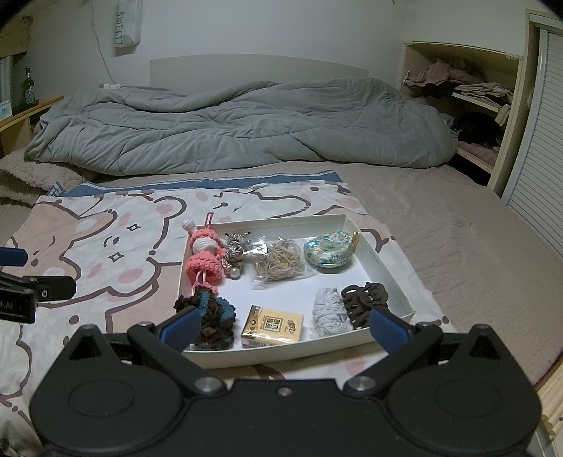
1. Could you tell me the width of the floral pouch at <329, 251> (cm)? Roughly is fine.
9
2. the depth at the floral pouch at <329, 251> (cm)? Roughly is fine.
45
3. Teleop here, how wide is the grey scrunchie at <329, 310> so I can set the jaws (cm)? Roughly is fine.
5
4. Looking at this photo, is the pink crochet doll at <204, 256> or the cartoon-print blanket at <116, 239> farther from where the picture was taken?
cartoon-print blanket
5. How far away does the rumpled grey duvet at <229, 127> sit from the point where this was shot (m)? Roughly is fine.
0.89
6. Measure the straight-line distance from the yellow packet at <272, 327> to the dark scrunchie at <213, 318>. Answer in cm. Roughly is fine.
8
